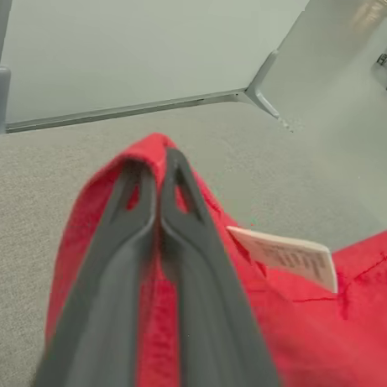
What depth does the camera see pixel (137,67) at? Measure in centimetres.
90

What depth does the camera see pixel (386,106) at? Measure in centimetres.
196

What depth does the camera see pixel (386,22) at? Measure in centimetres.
300

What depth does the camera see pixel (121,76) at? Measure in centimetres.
89

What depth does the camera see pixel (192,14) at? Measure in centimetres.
87

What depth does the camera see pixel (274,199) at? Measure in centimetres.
60

